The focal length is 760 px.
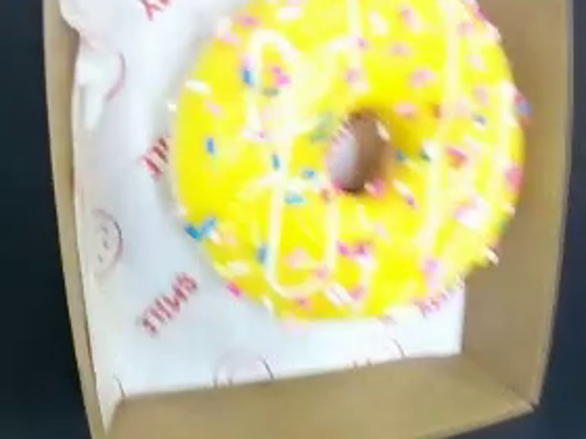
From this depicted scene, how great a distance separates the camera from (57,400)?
20.6 centimetres

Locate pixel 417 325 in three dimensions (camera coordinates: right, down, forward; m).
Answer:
(0.039, 0.033, 0.233)

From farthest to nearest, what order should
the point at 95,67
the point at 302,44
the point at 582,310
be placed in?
the point at 582,310 → the point at 95,67 → the point at 302,44

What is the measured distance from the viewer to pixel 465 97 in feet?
0.583

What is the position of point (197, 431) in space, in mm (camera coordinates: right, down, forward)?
(-26, 58, 200)

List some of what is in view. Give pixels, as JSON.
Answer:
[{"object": "donut", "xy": [348, 139]}]

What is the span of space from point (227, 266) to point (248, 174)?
0.079ft

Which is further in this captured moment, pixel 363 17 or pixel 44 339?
pixel 44 339

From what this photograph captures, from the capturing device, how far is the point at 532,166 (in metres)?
0.206

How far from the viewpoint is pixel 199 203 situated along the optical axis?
0.171m

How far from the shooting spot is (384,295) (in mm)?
188

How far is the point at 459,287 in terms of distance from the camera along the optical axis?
0.772 ft

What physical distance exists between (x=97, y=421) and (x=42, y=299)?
39 mm

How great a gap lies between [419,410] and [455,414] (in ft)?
0.035

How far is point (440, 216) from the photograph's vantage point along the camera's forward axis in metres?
0.185

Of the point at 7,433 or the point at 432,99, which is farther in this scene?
the point at 7,433

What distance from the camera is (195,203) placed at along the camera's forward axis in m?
0.172

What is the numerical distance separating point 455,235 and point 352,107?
4.3cm
